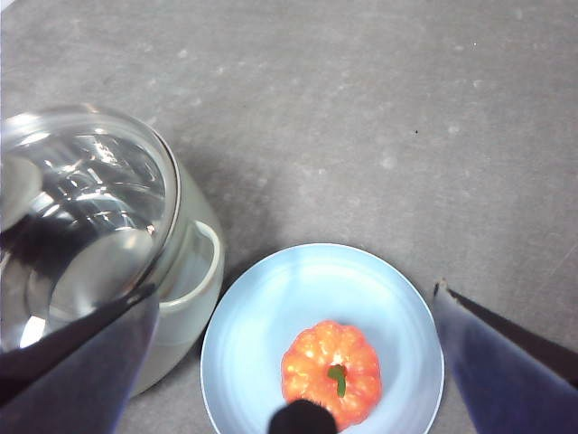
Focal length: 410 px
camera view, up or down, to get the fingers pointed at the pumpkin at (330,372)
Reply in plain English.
It's down.
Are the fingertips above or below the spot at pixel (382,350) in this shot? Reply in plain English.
In the shot, the fingertips are above the spot at pixel (382,350).
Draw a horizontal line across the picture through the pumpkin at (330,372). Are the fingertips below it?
No.
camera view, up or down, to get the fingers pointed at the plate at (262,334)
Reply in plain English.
It's down.
